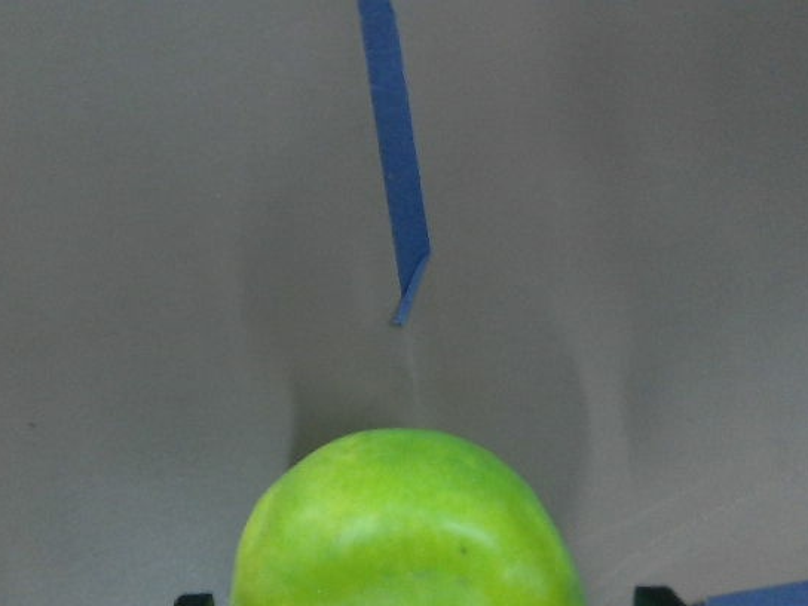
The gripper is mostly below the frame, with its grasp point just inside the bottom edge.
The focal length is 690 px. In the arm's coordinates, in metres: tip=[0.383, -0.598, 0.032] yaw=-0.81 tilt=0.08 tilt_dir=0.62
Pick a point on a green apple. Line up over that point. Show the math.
Green apple: pixel (412, 580)
Where the gripper would land: (419, 605)
Error right in the image ≈ -0.003 m
Error up in the image ≈ 0.014 m
Image right, in the arm's axes = (cos(yaw), sin(yaw)) = (cos(-0.81), sin(-0.81)) = (0.689, -0.724)
Image up, in the arm's axes = (-sin(yaw), cos(yaw)) = (0.724, 0.689)
Move = error right × image right + error up × image up = -0.003 × (0.689, -0.724) + 0.014 × (0.724, 0.689) = (0.008, 0.012) m
Target = tip + move = (0.383, -0.598) + (0.008, 0.012) = (0.391, -0.586) m
Distance to move = √(0.008² + 0.012²) = 0.014 m
Lined up before moving (within 0.02 m)? 0.014 < 0.02, so yes
